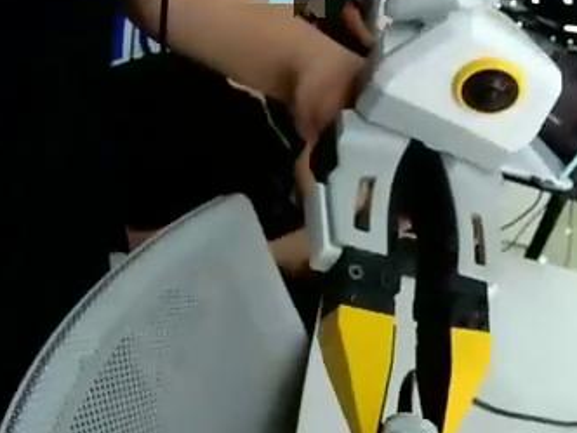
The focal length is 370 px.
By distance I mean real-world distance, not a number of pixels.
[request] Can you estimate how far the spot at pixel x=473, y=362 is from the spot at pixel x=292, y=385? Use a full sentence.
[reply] The distance of the spot at pixel x=292, y=385 from the spot at pixel x=473, y=362 is about 25.0 cm.
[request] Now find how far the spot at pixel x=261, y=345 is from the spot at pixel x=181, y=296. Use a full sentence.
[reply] The direct distance between the spot at pixel x=181, y=296 and the spot at pixel x=261, y=345 works out to 9.7 cm.
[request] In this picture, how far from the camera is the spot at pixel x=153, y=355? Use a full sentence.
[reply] The distance between the lens and the spot at pixel x=153, y=355 is 22.5 cm.
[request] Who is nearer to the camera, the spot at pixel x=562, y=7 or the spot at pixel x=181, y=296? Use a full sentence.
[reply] Between the spot at pixel x=562, y=7 and the spot at pixel x=181, y=296, the one more in the foreground is the spot at pixel x=181, y=296.
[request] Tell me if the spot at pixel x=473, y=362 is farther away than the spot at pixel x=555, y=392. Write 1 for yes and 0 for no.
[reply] 0
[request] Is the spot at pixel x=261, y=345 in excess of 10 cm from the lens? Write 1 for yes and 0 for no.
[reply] 1
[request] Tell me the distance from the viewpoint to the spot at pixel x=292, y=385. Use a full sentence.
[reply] Along the camera's viewing axis, the spot at pixel x=292, y=385 is 33.5 cm out.
